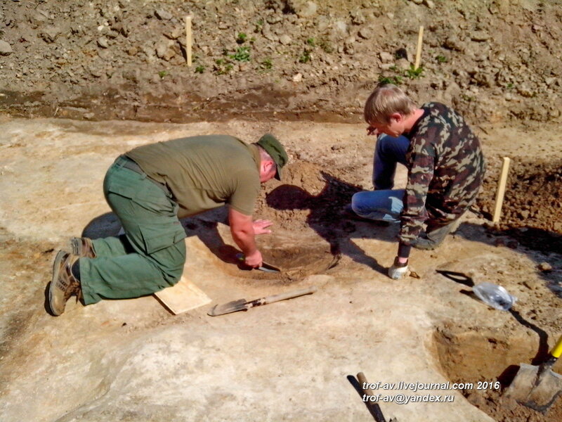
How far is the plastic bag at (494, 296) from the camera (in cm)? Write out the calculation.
Opposite edges: (475, 284), (508, 310)
True size ≈ 32.9 cm
Size in pixels = √((508 - 475)² + (310 - 284)²) = 42 px
Focal length ≈ 520 px
Depth = focal length × true size / size in pixels = 520 × 32.9 / 42 = 407.3 cm
